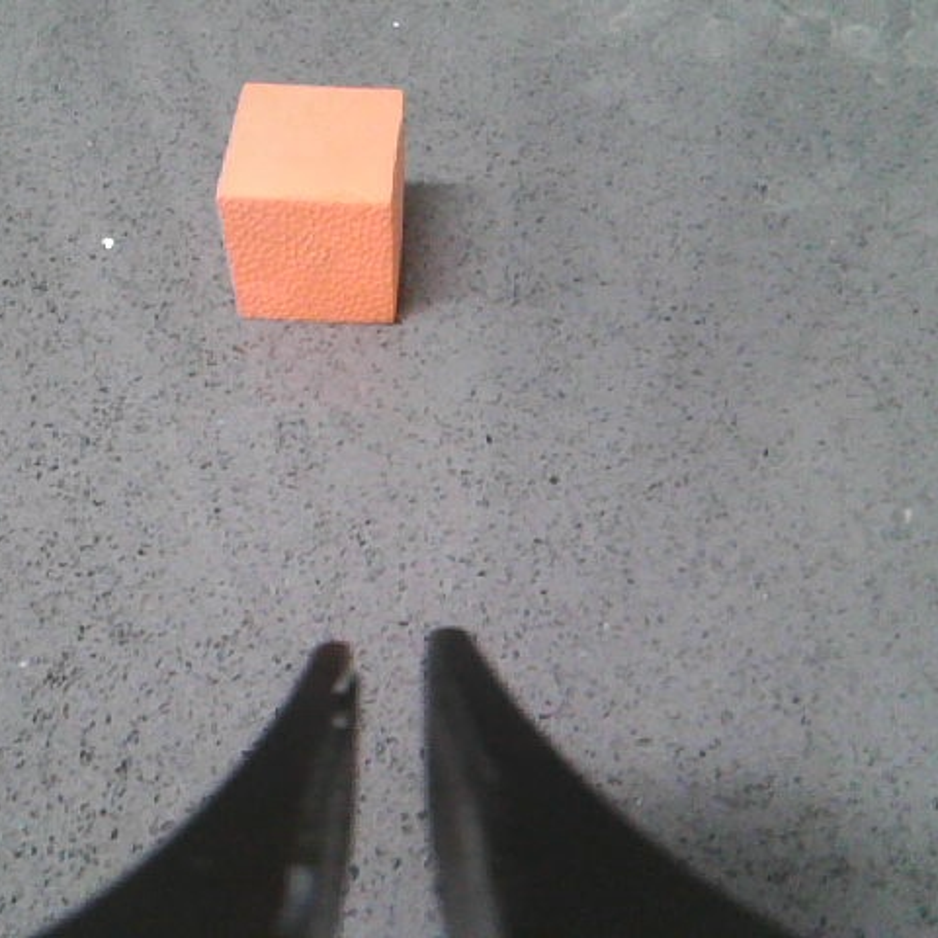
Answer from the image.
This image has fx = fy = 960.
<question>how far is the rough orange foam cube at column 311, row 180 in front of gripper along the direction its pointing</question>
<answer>Still 23.7 cm.</answer>
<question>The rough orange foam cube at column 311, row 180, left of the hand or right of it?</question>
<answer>Left, I think.</answer>
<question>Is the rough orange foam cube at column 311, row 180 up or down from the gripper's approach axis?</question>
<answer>Go up.</answer>
